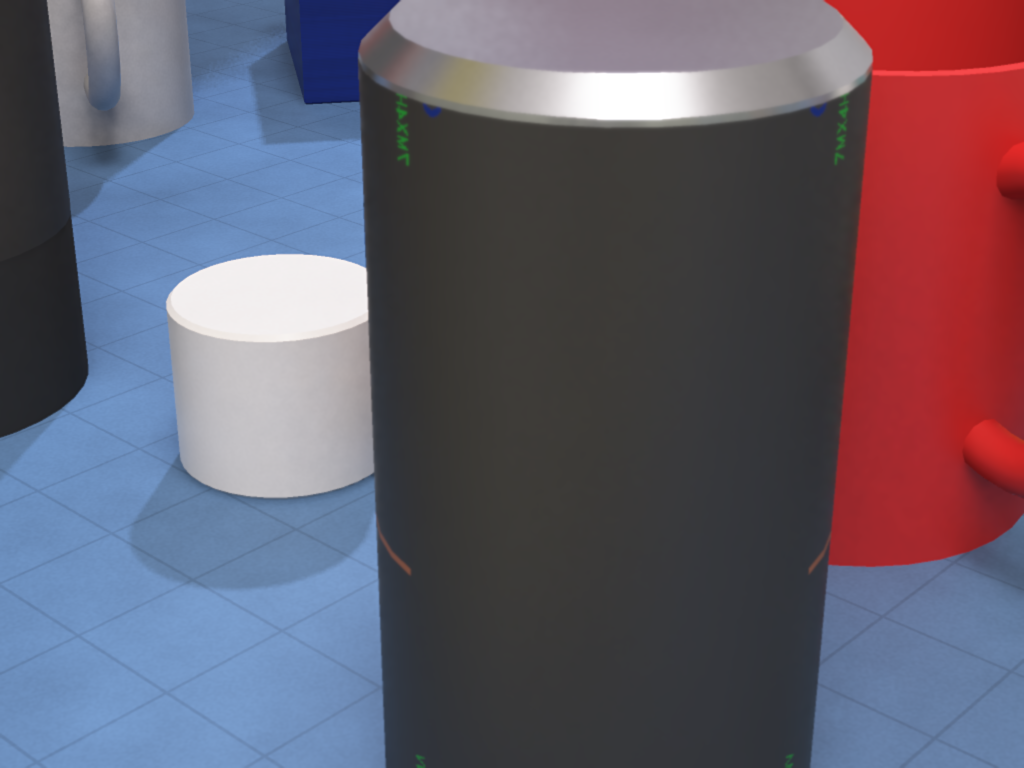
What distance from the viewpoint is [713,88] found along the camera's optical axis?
0.652 ft

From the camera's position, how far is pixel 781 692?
24.2cm

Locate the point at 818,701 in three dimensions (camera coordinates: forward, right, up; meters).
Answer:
(0.296, 0.052, -0.054)

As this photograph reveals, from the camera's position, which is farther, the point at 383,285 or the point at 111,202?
the point at 111,202

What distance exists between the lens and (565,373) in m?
0.210

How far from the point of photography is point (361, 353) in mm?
354

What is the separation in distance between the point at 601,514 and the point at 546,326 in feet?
0.085

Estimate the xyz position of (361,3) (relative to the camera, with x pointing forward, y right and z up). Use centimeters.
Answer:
(60.6, -5.2, 13.2)

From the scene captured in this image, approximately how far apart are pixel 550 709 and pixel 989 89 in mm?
137

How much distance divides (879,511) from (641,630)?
0.384ft

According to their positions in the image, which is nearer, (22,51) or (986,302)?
(986,302)

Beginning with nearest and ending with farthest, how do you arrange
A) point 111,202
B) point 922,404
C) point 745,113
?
point 745,113, point 922,404, point 111,202

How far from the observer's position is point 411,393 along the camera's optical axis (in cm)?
22.5

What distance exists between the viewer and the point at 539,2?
0.230 metres

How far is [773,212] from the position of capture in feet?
0.677

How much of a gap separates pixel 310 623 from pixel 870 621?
10.2 cm

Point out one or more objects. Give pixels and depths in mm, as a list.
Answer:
- cylinder [273, 375]: 346 mm

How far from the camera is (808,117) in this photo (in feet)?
0.670
